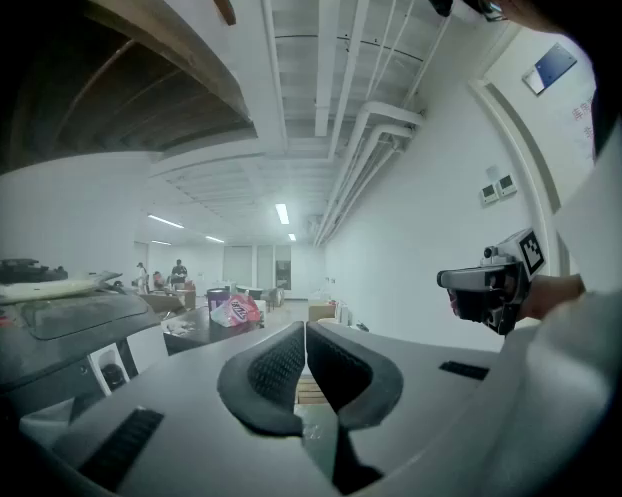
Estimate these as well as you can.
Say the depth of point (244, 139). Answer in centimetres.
114.7 centimetres
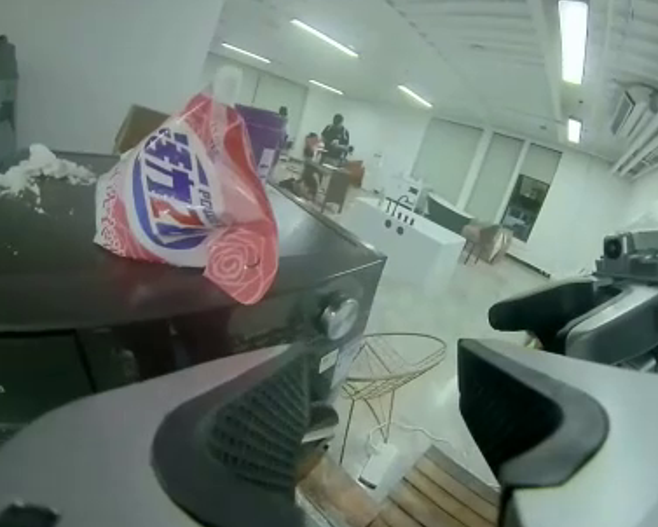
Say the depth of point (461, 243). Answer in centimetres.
292.0 centimetres
